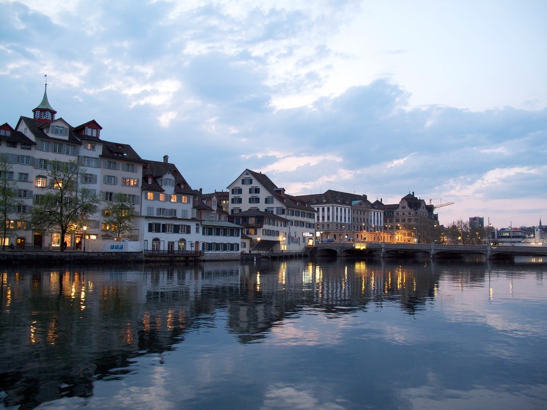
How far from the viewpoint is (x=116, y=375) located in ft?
49.3

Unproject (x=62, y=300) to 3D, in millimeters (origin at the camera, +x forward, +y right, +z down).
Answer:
(29734, -12735, 5795)

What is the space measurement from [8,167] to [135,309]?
174 feet

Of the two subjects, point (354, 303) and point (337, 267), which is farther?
point (337, 267)

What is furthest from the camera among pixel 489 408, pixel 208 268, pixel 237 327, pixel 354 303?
pixel 208 268

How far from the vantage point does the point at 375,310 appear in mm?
28359

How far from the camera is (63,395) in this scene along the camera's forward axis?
13.3m

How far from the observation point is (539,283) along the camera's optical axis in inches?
2024

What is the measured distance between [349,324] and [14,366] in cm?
1445

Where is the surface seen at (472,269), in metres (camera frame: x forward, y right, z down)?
(76.81, 31.06, 10.13)

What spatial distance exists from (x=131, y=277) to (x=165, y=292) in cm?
1527

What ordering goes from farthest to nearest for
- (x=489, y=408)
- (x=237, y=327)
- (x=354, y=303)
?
(x=354, y=303), (x=237, y=327), (x=489, y=408)

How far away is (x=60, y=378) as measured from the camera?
1465cm

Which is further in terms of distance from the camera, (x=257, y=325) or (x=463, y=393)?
(x=257, y=325)

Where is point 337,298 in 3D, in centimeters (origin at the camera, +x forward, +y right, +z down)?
(3434, 449, 654)

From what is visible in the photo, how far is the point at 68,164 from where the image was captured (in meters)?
77.8

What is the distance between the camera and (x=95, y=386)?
550 inches

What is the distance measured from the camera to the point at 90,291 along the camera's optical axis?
35.0 meters

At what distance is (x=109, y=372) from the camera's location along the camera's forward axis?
1525cm

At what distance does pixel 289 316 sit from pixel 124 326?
8.46m

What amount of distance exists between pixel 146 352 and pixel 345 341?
7.78m

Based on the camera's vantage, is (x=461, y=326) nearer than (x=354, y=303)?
Yes

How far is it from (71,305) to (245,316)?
33.6 feet
